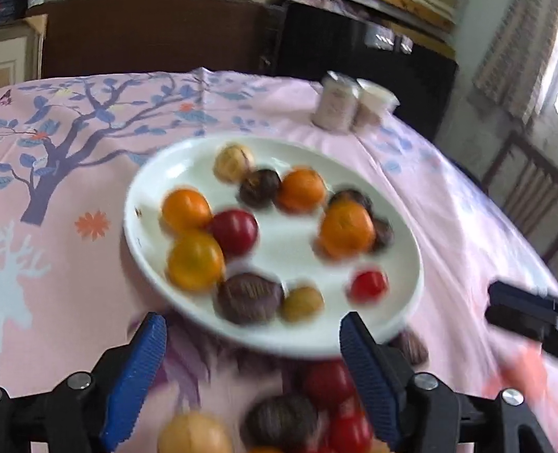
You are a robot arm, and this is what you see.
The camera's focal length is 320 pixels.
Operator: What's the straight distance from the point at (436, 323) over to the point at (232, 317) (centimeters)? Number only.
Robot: 19.3
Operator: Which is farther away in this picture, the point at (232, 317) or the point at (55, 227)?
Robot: point at (55, 227)
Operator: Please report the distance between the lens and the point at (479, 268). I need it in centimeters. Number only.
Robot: 33.7
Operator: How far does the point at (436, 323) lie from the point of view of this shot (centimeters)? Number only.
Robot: 26.1
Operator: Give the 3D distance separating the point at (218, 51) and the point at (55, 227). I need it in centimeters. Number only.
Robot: 105.6
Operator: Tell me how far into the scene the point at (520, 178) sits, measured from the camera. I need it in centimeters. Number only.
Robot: 78.3
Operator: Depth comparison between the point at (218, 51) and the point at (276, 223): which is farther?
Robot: point at (218, 51)
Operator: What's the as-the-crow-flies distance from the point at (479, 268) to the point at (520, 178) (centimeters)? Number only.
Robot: 70.7
